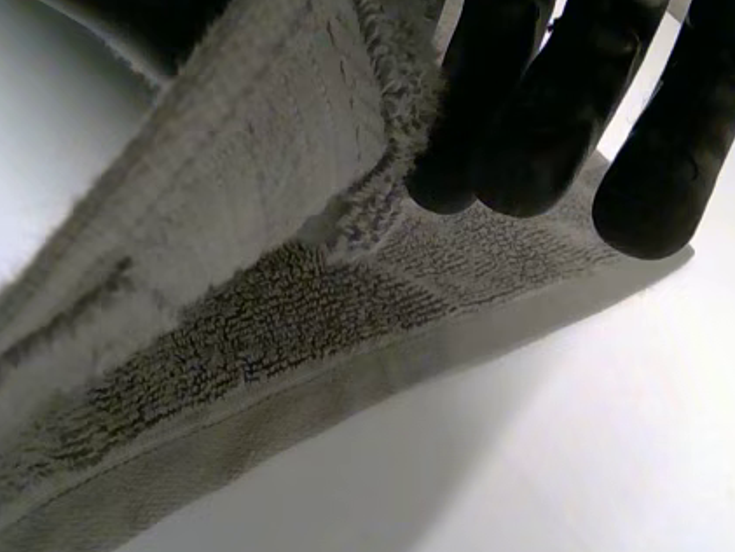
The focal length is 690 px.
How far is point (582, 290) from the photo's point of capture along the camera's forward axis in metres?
0.28

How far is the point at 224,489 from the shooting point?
181mm

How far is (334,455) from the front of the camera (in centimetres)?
19.9

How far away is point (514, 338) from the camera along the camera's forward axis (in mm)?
255
